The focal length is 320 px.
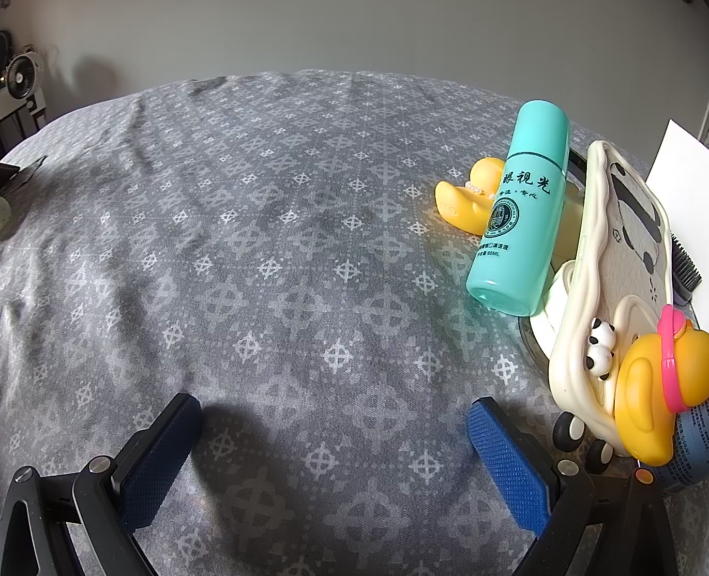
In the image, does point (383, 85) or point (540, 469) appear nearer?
point (540, 469)

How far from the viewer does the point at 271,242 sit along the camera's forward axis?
209 millimetres

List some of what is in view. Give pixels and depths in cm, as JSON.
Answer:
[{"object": "teal bottle", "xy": [519, 222], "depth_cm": 16.1}, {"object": "yellow duck", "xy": [468, 196], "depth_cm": 19.8}]

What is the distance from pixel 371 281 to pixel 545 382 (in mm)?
121

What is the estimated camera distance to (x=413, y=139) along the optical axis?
1.022 feet

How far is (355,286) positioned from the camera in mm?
189

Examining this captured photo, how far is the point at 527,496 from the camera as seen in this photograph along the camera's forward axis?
6.6 centimetres

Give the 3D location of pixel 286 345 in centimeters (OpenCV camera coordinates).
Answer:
(-3.5, 3.0, 16.2)

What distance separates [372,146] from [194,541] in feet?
1.097

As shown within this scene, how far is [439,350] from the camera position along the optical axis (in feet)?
0.539

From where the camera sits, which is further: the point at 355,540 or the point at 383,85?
the point at 383,85

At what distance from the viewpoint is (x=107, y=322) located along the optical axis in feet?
0.530

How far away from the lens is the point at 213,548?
0.301ft

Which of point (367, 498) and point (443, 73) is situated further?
point (443, 73)

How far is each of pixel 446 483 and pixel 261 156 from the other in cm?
29.8

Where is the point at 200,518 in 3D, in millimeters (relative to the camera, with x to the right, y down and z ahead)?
(-66, 100, 100)

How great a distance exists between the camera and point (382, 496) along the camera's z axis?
0.378ft

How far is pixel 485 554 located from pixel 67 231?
0.398 metres
